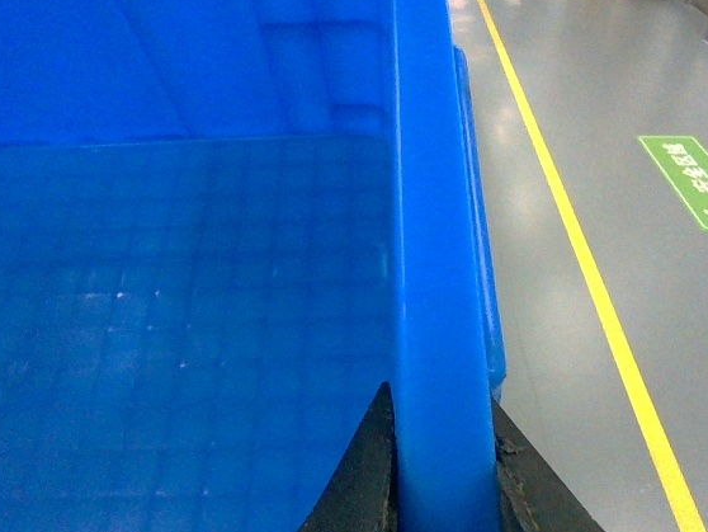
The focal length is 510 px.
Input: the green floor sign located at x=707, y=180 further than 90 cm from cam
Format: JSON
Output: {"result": true}
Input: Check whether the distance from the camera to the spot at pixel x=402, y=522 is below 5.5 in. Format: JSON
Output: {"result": true}
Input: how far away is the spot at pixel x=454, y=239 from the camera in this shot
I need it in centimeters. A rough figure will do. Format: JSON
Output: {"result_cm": 10}
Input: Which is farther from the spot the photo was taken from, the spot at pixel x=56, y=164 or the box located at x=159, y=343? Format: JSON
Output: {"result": "spot at pixel x=56, y=164"}
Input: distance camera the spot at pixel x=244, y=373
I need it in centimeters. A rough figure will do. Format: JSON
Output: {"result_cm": 25}
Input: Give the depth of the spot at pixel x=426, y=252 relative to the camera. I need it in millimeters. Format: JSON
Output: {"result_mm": 95}
